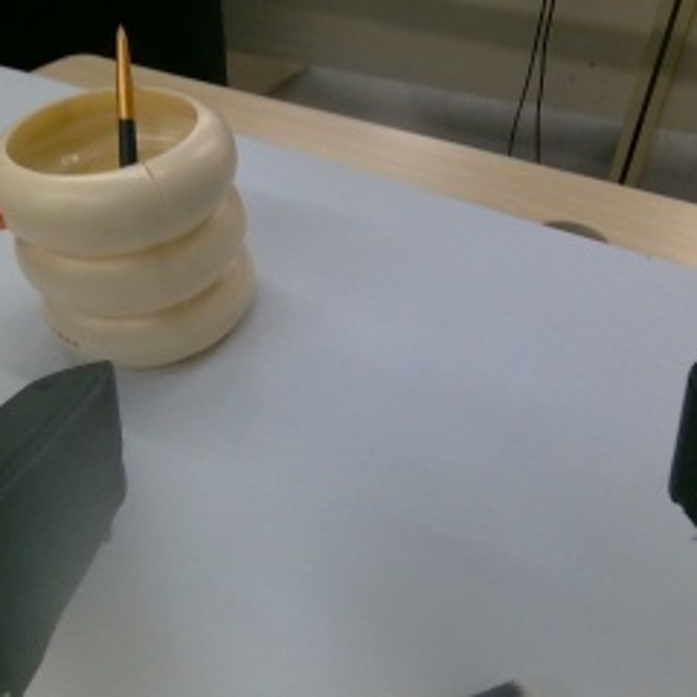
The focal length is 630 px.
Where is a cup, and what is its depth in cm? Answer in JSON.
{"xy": [132, 254], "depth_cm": 24.8}
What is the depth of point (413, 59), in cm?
150.4
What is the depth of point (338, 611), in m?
0.21
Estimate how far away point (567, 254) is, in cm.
34.5
